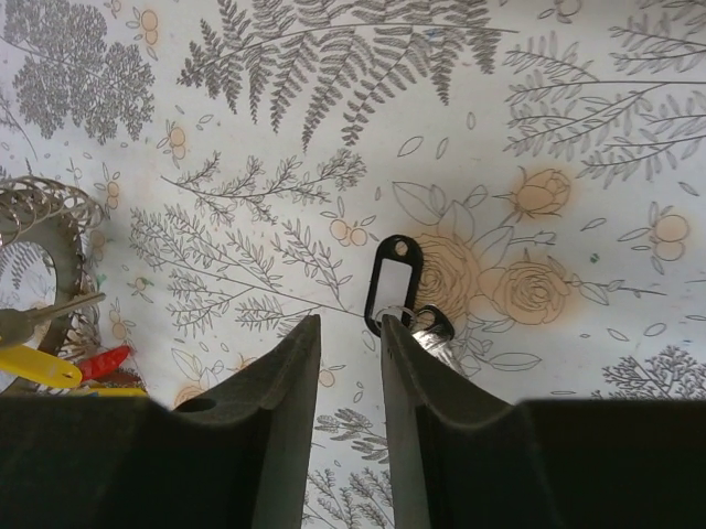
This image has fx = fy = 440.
1. A puck slides from the yellow-tagged key at (39,366) horizontally toward the right border of the image. Will it go over the image's central vertical line?
A: yes
B: no
A: yes
2. Would the claim 'the red-tagged key at (105,362) sits to the left of the black-framed oblong plastic tag at (395,284) from the camera's view' be accurate?
A: yes
B: no
A: yes
3. Does dragging the red-tagged key at (105,362) rightward take it away from the middle of the image?
A: no
B: yes
A: no
4. Suppose a radar at the camera lens pinged once. Would the echo off the yellow-tagged key at (39,366) arrive before the echo off the red-tagged key at (105,362)?
A: yes
B: no
A: yes
